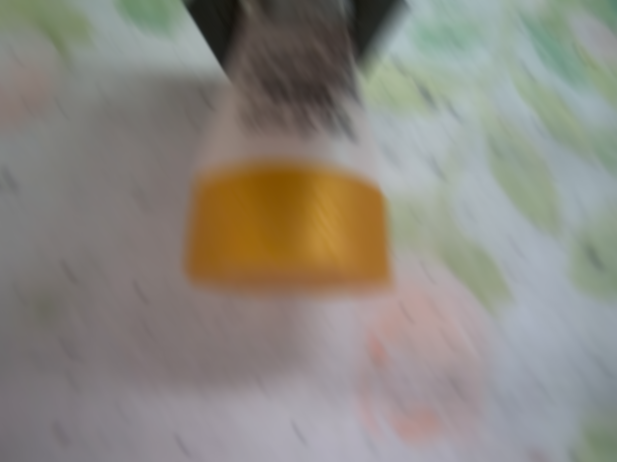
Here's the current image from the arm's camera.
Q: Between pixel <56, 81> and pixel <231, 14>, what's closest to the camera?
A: Pixel <231, 14>.
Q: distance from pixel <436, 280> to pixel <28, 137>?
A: Around 14.0 centimeters.
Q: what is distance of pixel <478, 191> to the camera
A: Around 10.1 centimeters.
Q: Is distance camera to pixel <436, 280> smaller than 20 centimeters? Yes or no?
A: Yes.
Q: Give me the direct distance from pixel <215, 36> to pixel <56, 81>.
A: Around 7.0 centimeters.
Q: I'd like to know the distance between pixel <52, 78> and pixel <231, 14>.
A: Around 7.6 centimeters.
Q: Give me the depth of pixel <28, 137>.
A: Around 7.8 centimeters.
